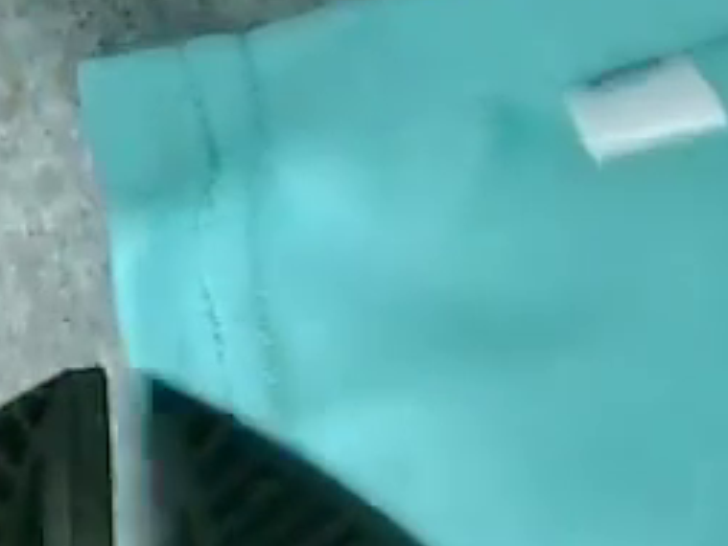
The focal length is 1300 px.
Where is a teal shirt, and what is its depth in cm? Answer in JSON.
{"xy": [648, 360], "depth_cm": 14.7}
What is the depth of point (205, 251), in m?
0.148
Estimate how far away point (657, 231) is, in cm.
14.4
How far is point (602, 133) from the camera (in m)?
0.142
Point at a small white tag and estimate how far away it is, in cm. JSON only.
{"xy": [648, 110], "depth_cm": 14.1}
